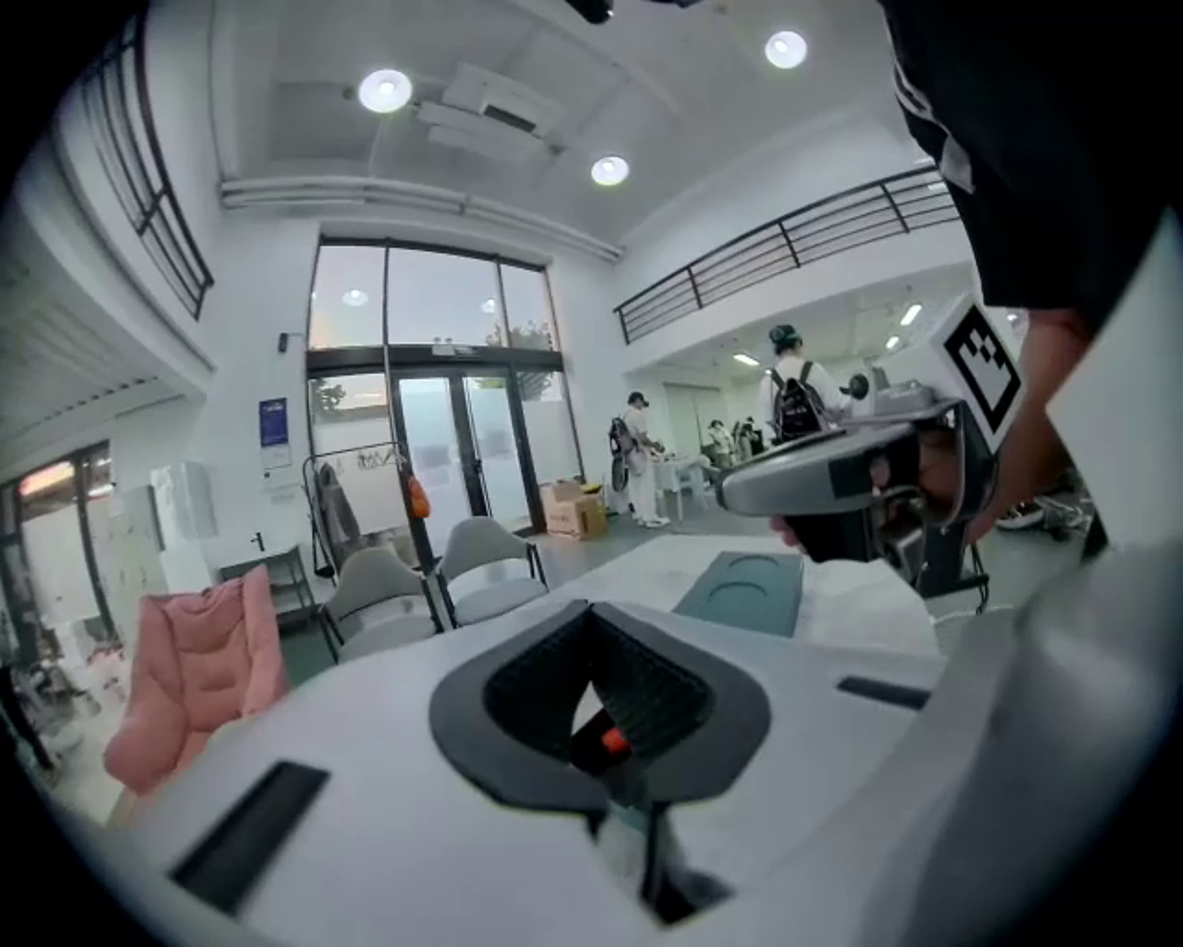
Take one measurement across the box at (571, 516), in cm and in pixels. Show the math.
Real span ≈ 81.3 cm
Endpoints: (546, 516), (605, 516)
Apparent span = 605 − 546 = 59 px
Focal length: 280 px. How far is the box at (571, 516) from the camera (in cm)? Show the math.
Distance = focal length × real span / apparent span = 280 × 81.3 / 59 = 385.8 cm
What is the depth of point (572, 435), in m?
4.554
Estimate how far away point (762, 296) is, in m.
3.055
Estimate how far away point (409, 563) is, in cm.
274.9
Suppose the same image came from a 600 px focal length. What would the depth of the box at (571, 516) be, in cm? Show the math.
Distance = focal length × real span / apparent span = 600 × 81.3 / 59 = 826.8 cm
